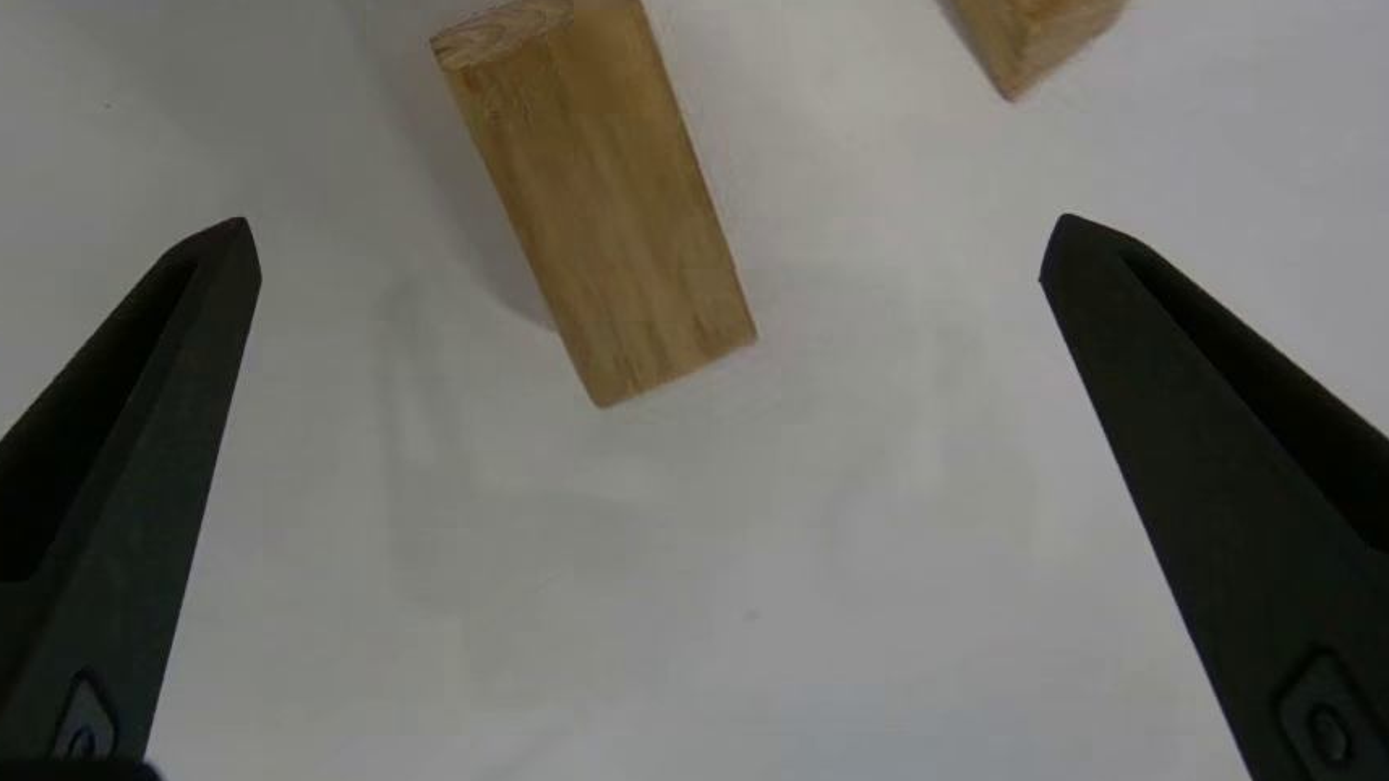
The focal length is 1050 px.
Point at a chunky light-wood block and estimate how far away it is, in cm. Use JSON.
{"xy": [555, 73], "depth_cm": 14.1}
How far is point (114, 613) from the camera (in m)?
0.081
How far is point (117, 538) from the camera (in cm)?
8.2
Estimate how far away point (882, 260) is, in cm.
20.5
